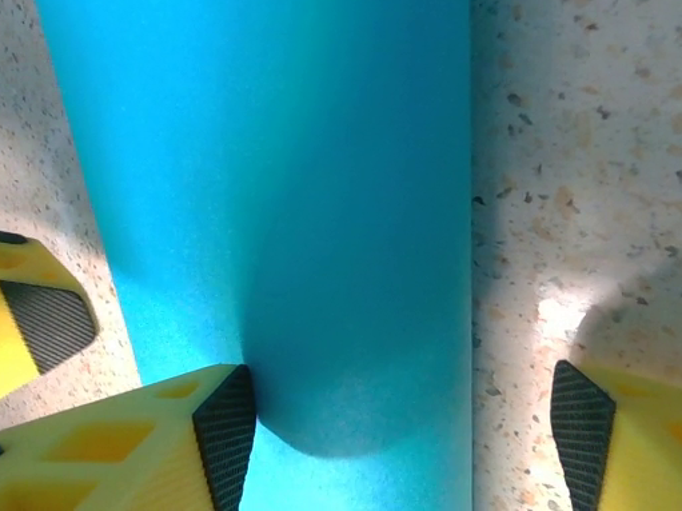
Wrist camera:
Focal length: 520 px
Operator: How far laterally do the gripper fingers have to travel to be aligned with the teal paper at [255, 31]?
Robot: From here, 0.8 inches to the left.
